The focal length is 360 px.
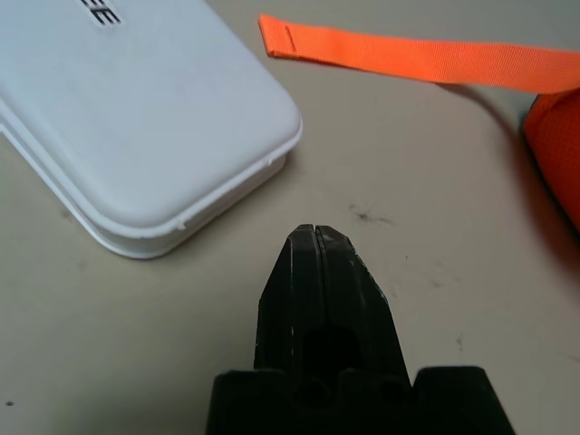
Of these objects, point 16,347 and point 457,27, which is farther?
point 457,27

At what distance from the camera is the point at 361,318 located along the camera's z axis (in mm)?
79

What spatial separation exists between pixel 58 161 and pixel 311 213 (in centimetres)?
9.0

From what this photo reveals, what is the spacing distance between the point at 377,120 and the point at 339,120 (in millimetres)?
24

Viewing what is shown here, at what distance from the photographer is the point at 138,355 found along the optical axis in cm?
10.4

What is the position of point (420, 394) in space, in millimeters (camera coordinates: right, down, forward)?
(24, 31, 61)

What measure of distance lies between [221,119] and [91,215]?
5.3 cm

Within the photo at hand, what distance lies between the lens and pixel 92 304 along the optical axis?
0.10 meters

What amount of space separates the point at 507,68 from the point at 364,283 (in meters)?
0.20

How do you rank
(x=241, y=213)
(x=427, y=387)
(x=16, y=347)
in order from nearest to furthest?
1. (x=427, y=387)
2. (x=16, y=347)
3. (x=241, y=213)

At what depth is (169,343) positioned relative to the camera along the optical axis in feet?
0.35

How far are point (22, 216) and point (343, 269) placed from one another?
0.320ft

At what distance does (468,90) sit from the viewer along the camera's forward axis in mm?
234

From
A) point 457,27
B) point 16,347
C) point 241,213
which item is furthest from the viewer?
point 457,27

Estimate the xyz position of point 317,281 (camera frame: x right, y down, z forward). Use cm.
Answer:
(0.8, 1.6, 8.6)

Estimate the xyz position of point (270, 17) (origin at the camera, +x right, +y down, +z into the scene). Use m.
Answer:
(-0.007, -0.103, 0.184)

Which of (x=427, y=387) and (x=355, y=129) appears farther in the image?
(x=355, y=129)

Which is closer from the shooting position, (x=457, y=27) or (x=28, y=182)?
(x=28, y=182)

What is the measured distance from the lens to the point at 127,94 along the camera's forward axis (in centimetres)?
11.7

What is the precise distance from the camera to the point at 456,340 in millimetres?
151

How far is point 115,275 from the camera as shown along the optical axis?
110mm

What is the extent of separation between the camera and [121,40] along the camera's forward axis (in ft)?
0.40

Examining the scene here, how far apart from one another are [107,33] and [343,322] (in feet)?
0.40
